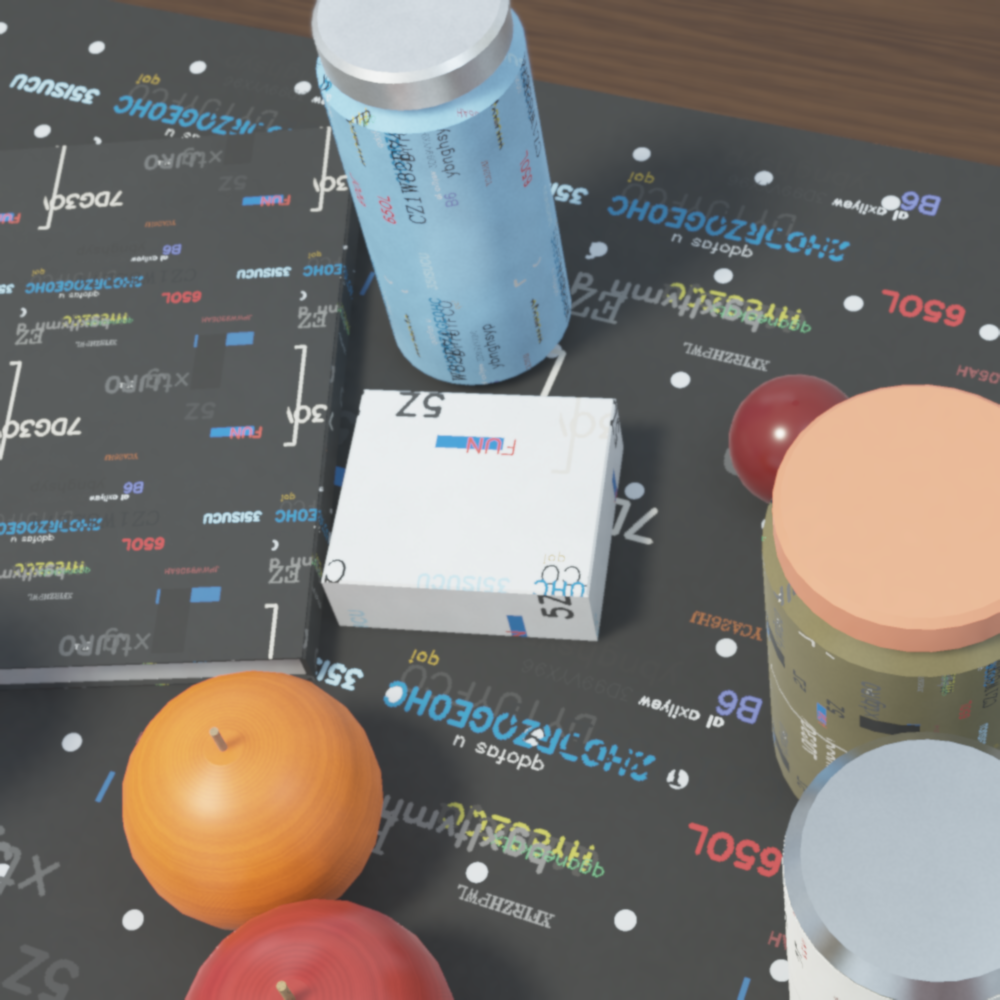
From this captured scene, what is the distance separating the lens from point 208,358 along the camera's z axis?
27.34 inches

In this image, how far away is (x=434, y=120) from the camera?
58.0cm

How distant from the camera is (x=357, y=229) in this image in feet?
2.41

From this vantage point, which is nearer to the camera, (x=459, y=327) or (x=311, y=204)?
(x=459, y=327)

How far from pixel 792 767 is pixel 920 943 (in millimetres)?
136

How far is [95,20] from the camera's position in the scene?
820mm

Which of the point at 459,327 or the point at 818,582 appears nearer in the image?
the point at 818,582

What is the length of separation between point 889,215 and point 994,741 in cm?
24.6

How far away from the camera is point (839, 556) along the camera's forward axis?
48.2cm

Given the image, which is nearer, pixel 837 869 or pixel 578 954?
pixel 837 869

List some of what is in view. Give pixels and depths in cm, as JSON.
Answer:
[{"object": "box", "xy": [476, 514], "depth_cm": 62.7}]

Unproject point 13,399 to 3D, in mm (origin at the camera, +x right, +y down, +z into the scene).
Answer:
(-170, -35, 697)

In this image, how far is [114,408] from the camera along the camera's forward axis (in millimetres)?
688

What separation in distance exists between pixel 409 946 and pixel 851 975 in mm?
135

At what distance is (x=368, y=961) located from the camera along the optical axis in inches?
20.29

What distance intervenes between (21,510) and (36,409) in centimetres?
4.2

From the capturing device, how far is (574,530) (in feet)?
2.03

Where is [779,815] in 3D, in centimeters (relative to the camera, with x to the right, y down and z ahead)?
(8.2, 9.3, 59.0)
